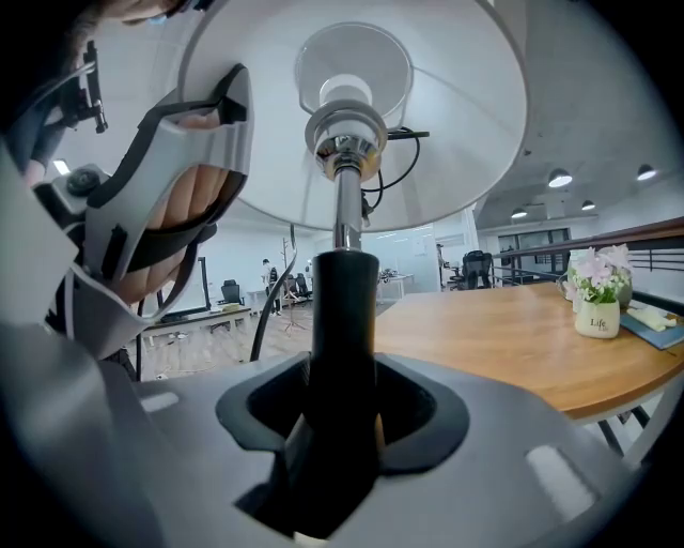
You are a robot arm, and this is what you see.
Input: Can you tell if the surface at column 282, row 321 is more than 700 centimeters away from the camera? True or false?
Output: False
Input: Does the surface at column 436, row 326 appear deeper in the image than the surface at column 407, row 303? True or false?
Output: False
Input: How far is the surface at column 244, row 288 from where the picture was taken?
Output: 403 centimeters
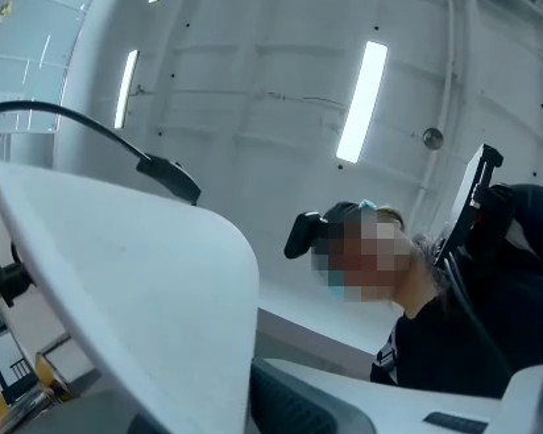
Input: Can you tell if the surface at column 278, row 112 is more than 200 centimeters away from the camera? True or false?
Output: True
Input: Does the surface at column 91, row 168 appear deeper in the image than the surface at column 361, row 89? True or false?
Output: True
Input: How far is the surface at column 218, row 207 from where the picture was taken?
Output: 279 centimeters
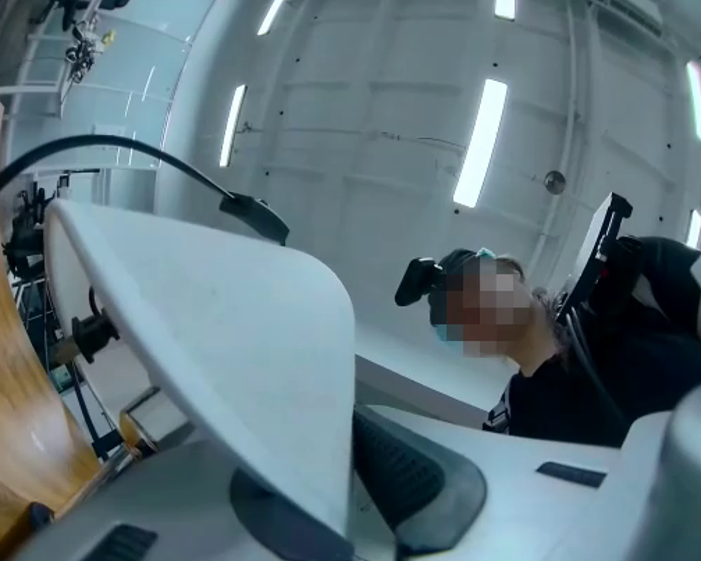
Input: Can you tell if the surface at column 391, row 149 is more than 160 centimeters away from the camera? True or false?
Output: True
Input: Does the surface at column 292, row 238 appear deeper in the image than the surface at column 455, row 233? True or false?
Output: True
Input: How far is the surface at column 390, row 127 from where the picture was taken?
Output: 219 centimeters
